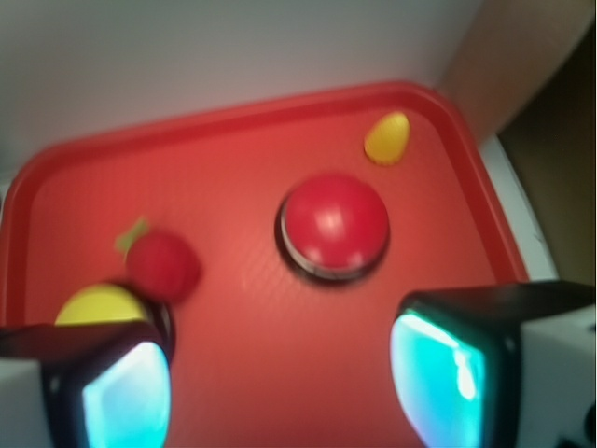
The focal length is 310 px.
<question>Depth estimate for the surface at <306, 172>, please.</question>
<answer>257 mm</answer>
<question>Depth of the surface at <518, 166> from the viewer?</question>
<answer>255 mm</answer>
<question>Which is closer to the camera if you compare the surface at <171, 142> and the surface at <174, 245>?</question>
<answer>the surface at <174, 245></answer>
